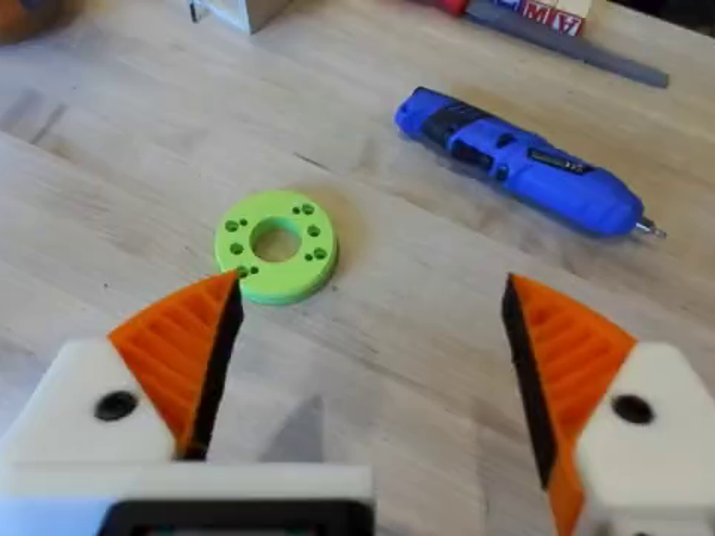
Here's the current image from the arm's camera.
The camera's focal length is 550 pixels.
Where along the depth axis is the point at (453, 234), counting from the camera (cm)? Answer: Around 42.9 cm
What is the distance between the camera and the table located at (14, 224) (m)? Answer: Around 0.415 m
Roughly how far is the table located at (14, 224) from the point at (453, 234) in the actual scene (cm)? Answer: Around 33.6 cm
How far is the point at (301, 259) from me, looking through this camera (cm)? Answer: Around 39.2 cm
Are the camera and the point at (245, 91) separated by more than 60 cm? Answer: Nope
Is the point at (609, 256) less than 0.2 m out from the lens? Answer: Nope
